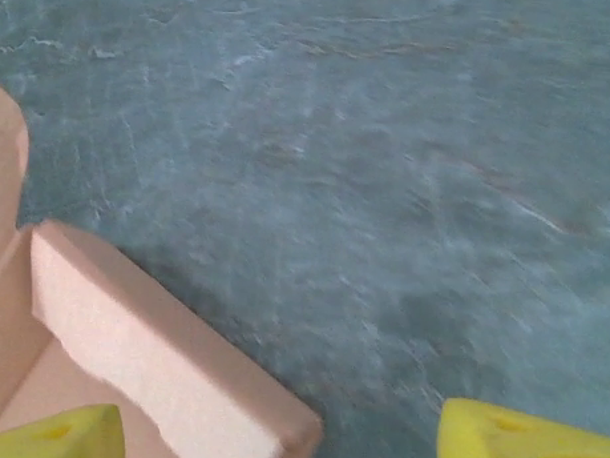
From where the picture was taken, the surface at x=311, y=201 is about 18cm away.
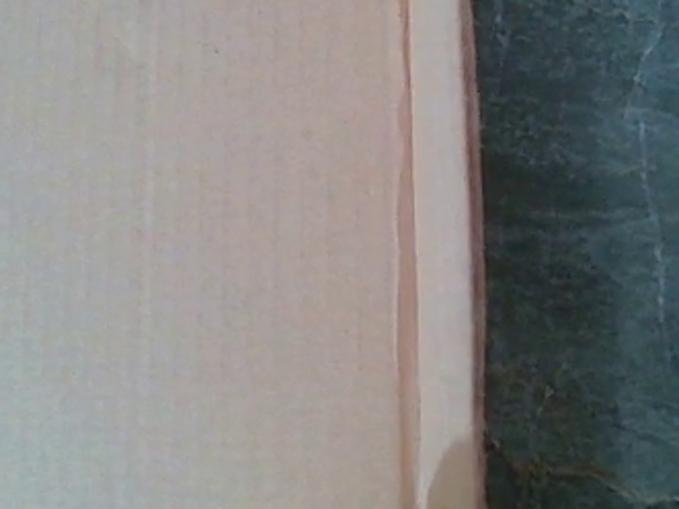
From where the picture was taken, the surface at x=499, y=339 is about 10cm away.
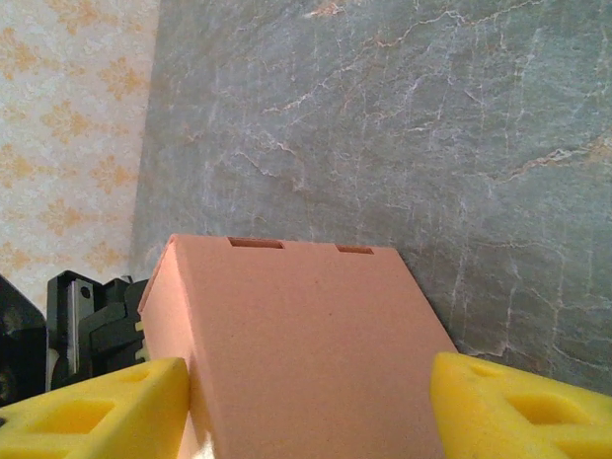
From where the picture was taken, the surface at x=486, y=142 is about 14cm away.
